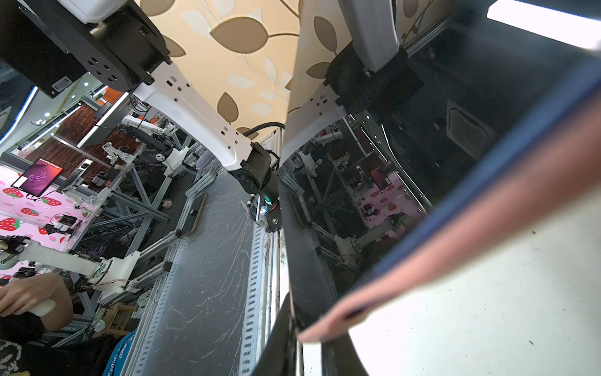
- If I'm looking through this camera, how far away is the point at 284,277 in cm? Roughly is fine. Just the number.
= 41
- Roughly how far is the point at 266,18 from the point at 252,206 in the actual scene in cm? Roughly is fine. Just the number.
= 47
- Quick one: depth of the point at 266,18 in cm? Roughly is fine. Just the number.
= 55
